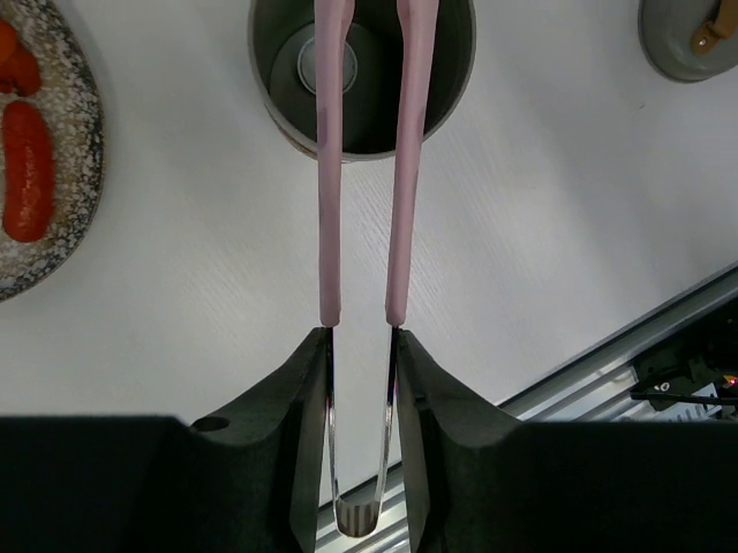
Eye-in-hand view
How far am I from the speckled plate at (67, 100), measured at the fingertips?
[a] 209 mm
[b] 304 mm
b
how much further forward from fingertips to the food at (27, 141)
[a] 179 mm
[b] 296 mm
a
